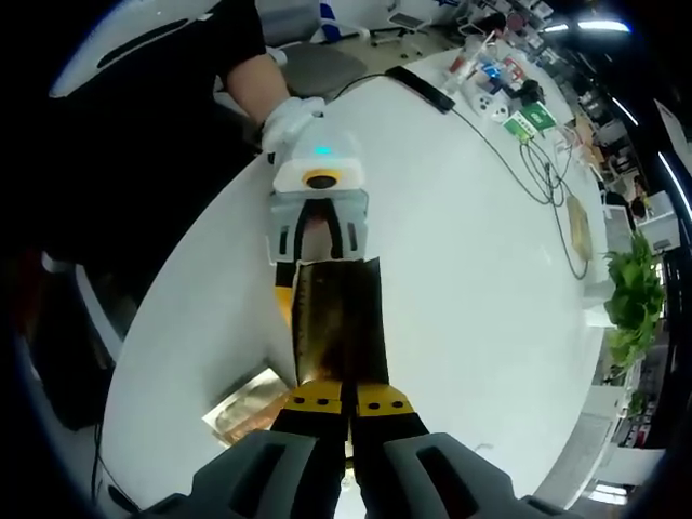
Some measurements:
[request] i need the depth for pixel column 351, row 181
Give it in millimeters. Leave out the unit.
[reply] 170
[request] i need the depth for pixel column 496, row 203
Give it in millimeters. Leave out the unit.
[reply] 365
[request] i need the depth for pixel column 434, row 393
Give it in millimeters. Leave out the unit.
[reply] 271
